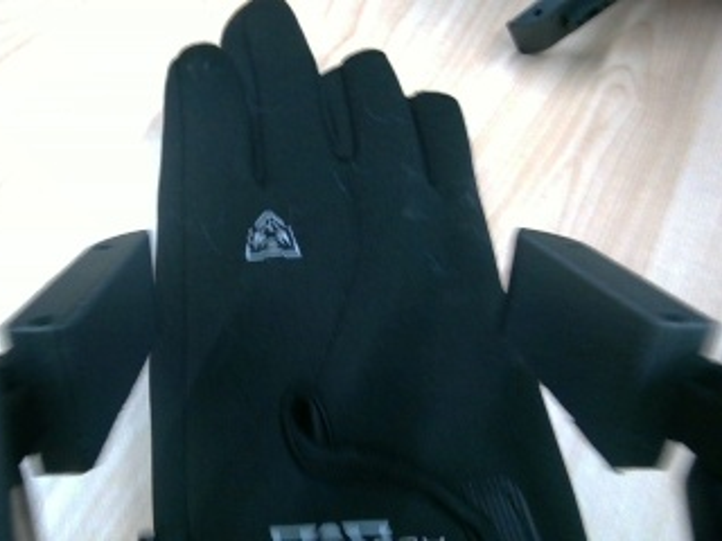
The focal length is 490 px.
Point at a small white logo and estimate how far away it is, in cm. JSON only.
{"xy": [271, 242], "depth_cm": 15.5}
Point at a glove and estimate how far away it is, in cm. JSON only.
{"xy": [350, 422], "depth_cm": 12.3}
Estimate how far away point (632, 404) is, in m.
0.073
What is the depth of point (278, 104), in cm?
18.1
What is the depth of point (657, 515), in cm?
13.9
